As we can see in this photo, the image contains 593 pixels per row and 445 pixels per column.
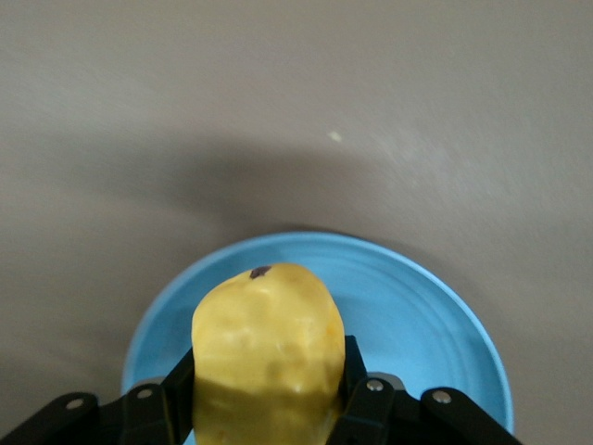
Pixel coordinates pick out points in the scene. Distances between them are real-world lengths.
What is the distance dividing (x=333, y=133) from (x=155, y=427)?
14.4 centimetres

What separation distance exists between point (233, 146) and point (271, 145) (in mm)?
20

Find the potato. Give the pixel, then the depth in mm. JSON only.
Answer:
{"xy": [270, 335], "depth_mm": 113}

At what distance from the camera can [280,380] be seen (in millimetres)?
112

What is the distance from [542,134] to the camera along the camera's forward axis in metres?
0.172

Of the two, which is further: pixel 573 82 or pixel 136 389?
pixel 573 82

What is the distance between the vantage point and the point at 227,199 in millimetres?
191

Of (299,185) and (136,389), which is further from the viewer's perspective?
(299,185)

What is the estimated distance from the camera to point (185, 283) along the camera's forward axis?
7.01 inches

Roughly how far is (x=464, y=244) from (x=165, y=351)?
167mm

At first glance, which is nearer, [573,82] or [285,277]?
[285,277]

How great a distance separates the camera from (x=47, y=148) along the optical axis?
19.9 centimetres

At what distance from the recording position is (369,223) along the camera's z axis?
18.5 centimetres

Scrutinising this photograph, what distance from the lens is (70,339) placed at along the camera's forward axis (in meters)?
0.213

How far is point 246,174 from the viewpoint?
189mm

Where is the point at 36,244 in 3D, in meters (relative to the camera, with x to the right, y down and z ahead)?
(-0.153, 0.012, 0.207)

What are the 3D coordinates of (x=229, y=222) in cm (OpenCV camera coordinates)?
(-3.7, -0.1, 19.3)

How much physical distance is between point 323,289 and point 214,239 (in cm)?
8.6

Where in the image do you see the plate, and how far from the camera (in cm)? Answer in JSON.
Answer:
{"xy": [417, 316], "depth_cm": 18.0}
